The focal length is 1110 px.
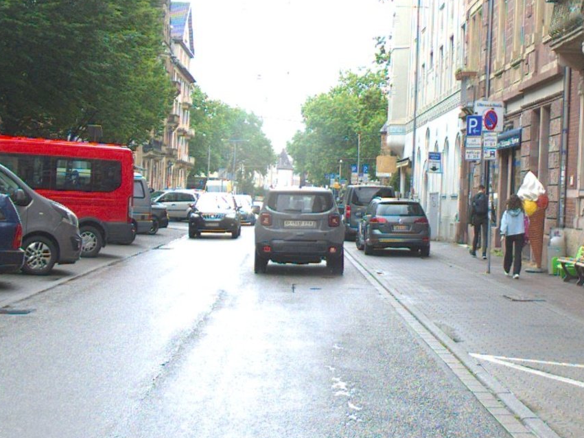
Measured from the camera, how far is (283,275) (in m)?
20.9

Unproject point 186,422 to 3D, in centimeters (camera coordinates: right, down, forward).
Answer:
(-71, 131, 754)

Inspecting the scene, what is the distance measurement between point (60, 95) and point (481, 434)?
2710cm

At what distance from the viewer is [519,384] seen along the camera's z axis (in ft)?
30.0

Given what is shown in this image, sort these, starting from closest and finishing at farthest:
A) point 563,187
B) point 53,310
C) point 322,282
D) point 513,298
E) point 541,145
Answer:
1. point 53,310
2. point 513,298
3. point 322,282
4. point 563,187
5. point 541,145

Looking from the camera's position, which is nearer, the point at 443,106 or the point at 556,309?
the point at 556,309

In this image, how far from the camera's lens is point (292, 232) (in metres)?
21.3

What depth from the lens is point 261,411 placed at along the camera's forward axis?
7.85 m

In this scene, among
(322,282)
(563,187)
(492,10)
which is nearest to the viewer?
(322,282)

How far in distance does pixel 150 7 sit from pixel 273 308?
2838 centimetres

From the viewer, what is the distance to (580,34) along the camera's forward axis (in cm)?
2050

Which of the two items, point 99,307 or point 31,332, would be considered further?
point 99,307

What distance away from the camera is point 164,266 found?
23.1 metres

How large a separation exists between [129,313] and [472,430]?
7.28m

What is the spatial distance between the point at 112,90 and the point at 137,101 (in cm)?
1122

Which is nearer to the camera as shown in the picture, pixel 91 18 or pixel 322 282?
pixel 322 282

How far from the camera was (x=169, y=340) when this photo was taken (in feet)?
38.1

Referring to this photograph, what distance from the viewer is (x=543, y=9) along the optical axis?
26.3m

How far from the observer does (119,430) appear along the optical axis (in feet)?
23.4

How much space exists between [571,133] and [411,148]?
31599 mm

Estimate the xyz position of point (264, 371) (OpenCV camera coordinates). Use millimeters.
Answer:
(-238, 1258, 9697)

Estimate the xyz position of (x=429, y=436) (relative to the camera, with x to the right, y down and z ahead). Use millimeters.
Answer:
(884, 1328, 7108)

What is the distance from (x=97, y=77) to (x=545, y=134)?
49.1 feet
